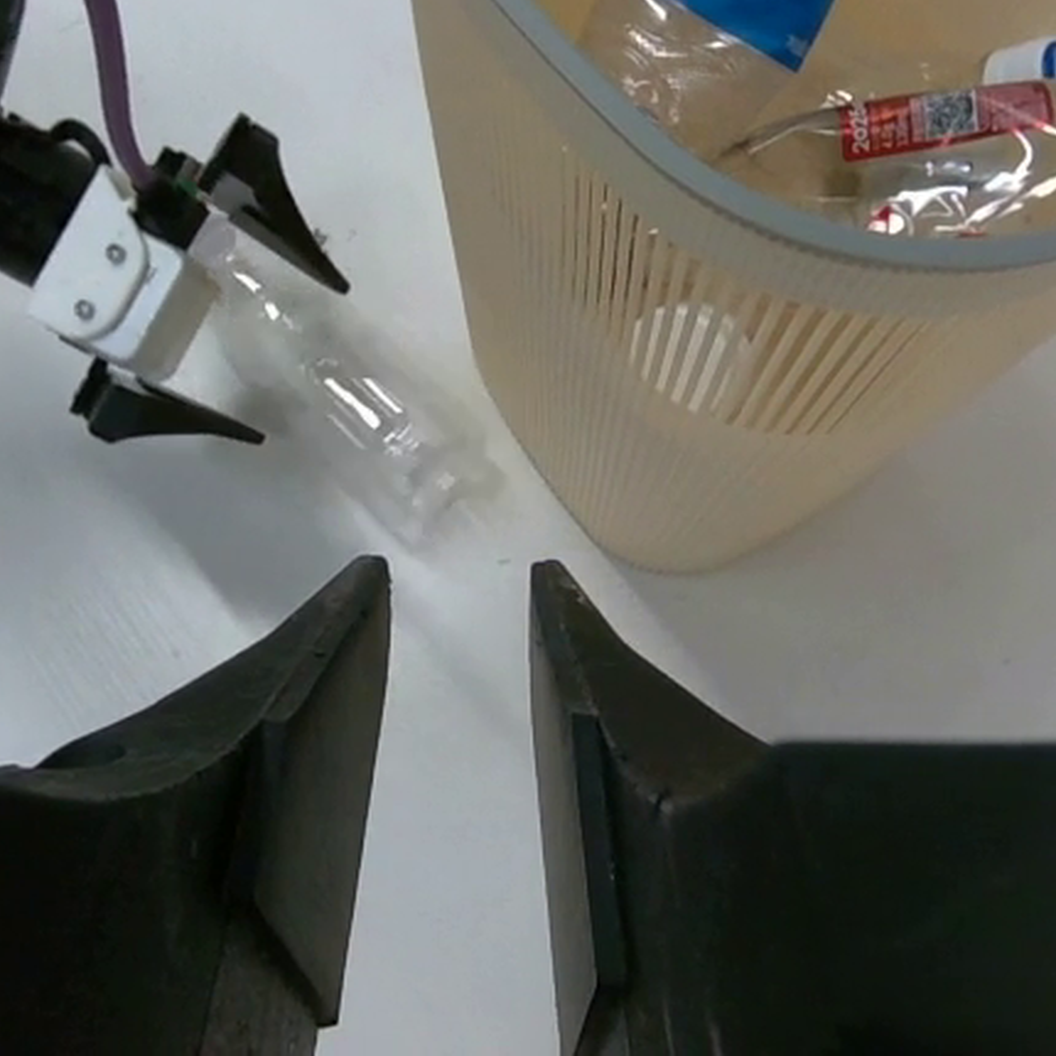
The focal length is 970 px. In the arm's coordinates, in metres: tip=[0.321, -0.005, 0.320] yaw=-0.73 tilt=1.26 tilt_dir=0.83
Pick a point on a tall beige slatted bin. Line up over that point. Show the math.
Tall beige slatted bin: pixel (767, 396)
Where the gripper would land: (462, 764)
Gap right in the image ~ 0.081 m
Gap up in the image ~ 0.077 m
Image right, in the arm's axes = (cos(yaw), sin(yaw)) = (cos(-0.73), sin(-0.73)) = (0.745, -0.667)
Image up, in the arm's axes = (-sin(yaw), cos(yaw)) = (0.667, 0.745)
Move = gap right * image right + gap up * image up = 0.081 * (0.745, -0.667) + 0.077 * (0.667, 0.745) = (0.112, 0.003) m
Goal = tip + move = (0.321, -0.005) + (0.112, 0.003) = (0.433, -0.002) m
Distance to move = sqrt(0.112**2 + 0.003**2) = 0.112 m
Lined up before moving (within 0.02 m)? 0.112 >= 0.02, so no
